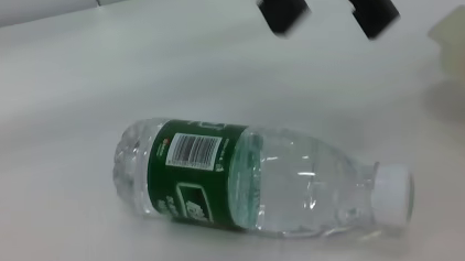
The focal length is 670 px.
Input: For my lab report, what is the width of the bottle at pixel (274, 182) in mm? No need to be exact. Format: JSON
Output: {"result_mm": 61}
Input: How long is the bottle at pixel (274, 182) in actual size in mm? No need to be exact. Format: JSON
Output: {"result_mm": 184}
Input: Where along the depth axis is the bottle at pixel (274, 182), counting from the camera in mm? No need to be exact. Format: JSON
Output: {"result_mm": 386}
